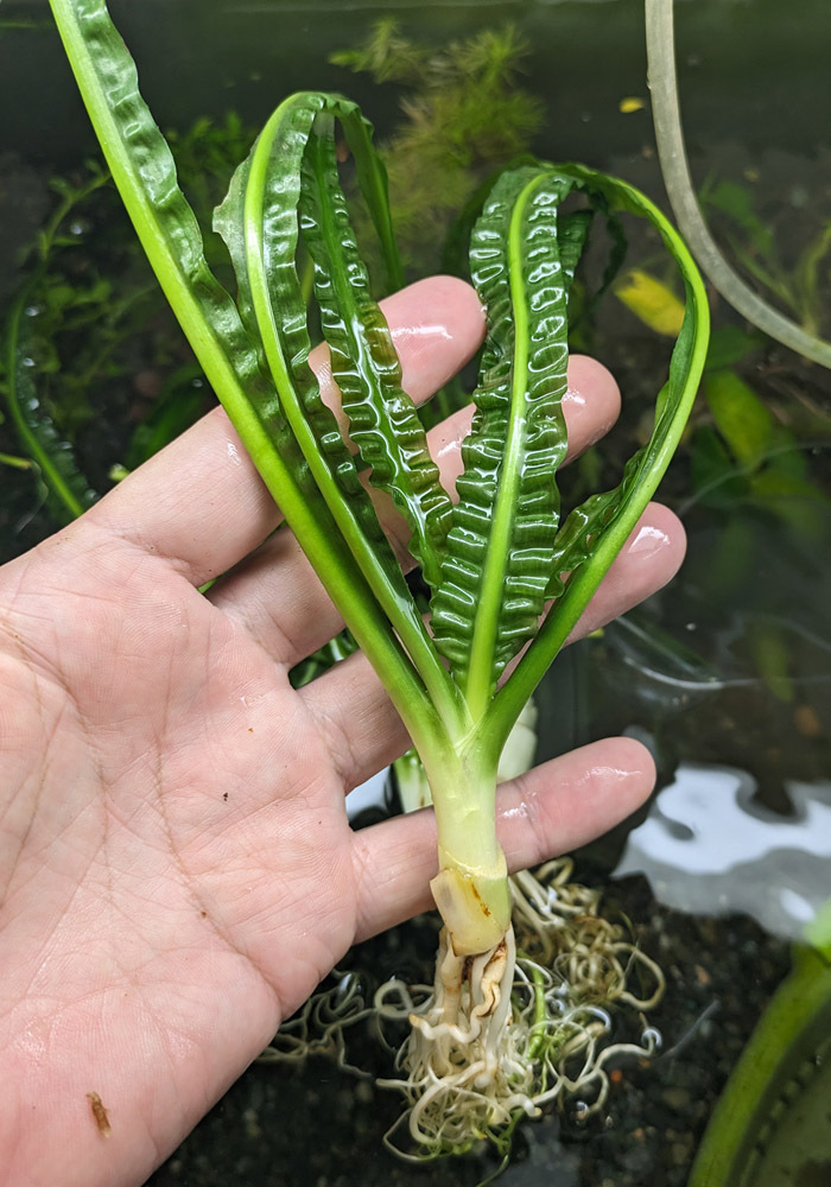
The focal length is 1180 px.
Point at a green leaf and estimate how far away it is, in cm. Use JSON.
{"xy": [286, 349], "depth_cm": 20.9}
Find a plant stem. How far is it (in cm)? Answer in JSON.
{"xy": [469, 849], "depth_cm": 20.5}
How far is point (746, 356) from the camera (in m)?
0.299
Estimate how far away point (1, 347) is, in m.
0.289
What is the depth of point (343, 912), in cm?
21.6
